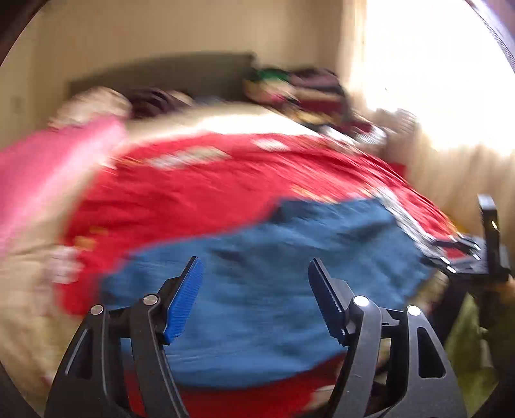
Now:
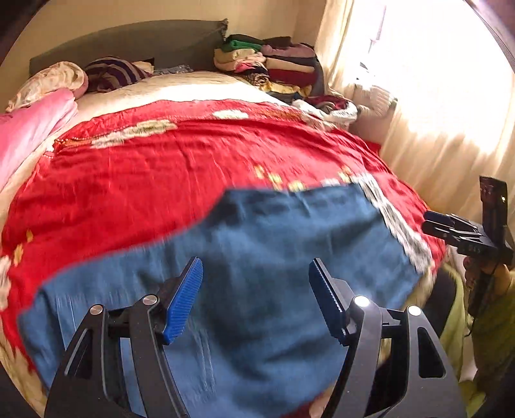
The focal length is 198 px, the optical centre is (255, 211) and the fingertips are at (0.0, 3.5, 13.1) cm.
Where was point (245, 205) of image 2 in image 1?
[289, 212]
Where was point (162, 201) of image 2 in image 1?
[224, 208]
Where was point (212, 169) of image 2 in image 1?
[261, 187]
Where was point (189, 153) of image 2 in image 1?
[240, 175]
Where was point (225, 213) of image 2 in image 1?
[274, 217]
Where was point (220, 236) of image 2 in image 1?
[272, 231]
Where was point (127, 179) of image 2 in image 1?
[192, 192]
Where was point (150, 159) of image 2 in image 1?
[209, 179]
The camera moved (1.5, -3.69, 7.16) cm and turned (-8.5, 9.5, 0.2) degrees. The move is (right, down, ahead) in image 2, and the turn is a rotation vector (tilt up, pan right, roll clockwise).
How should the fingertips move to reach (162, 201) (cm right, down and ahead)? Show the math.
Same point in image 1: (224, 208)
Lens distortion: too large to triangulate
Estimated depth ≈ 23.0 cm
Right of the camera ≈ -11.7 cm
Down from the camera ≈ -1.3 cm
From the fingertips = (right, down, depth) - fingertips = (-11.7, -1.3, 23.0) - (0.0, 3.5, 13.1) = (-11.7, -4.8, 9.9) cm
Is that point where the fingertips would close? no
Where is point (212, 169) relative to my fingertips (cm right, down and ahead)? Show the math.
Same point in image 1: (261, 187)
Lens distortion: too large to triangulate
Estimated depth ≈ 29.2 cm
Right of the camera ≈ -6.6 cm
Down from the camera ≈ -6.4 cm
From the fingertips = (right, down, depth) - fingertips = (-6.6, -6.4, 29.2) - (0.0, 3.5, 13.1) = (-6.6, -9.9, 16.1) cm
Is that point where the fingertips would close? no
